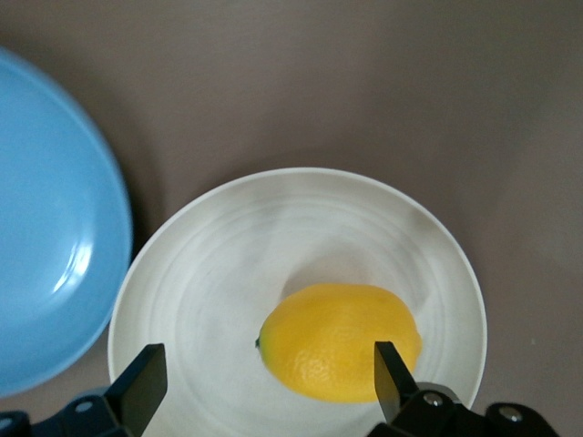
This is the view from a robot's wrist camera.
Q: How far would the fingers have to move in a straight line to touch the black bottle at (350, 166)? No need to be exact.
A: Not in frame
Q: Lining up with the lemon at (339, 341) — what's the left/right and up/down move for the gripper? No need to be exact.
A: Right: 32 mm / up: 1 mm
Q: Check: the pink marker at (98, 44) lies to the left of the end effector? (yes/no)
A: No pink marker visible
